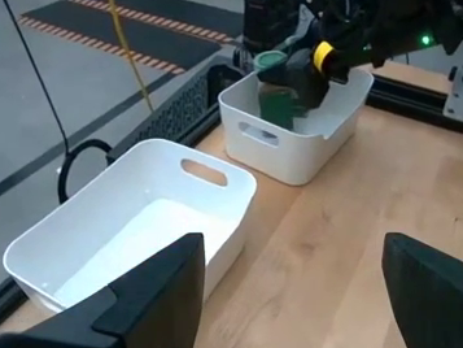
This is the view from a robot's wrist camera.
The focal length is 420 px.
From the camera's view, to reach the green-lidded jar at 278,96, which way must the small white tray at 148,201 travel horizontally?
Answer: Right
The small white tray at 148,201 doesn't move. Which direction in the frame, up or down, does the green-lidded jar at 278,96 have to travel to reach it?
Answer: Down
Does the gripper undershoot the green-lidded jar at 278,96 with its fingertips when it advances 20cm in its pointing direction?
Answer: Yes
